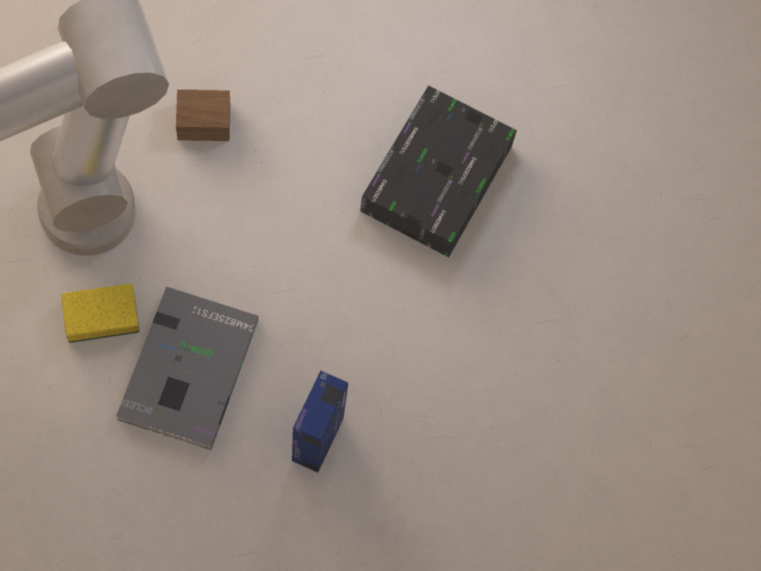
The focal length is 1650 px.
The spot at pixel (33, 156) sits 2.33 metres from the camera.
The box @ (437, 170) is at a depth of 2.45 metres.
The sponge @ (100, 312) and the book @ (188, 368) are 0.15 metres apart.
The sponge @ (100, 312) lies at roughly 2.37 metres from the camera.
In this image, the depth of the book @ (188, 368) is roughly 2.36 metres.
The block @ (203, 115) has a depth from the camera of 2.47 metres.
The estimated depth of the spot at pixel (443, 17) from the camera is 2.60 metres.
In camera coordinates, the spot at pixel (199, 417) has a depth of 2.34 metres.
